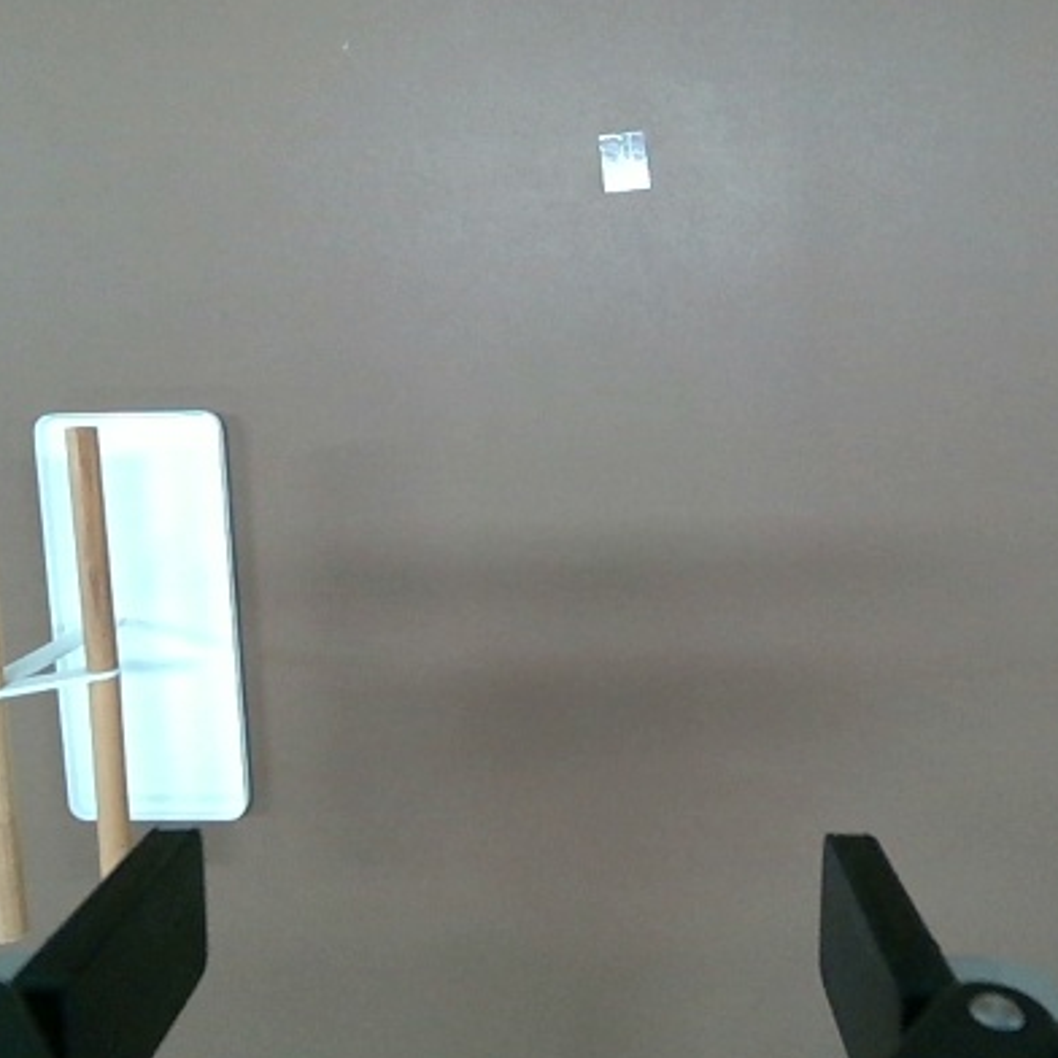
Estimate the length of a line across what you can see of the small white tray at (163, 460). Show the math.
Real size ≈ 10.9 cm
Opposite edges: (51, 623), (237, 609)
Apparent size = √((237 − 51)² + (623 − 609)²) = 187 px
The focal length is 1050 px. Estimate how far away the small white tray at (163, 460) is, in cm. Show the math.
Depth = focal length × real size / apparent size = 1050 × 10.9 / 187 = 61.2 cm
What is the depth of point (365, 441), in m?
0.58
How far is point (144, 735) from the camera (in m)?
0.60
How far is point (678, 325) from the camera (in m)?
0.57
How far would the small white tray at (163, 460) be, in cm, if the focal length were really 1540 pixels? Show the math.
Depth = focal length × real size / apparent size = 1540 × 10.9 / 187 = 89.8 cm
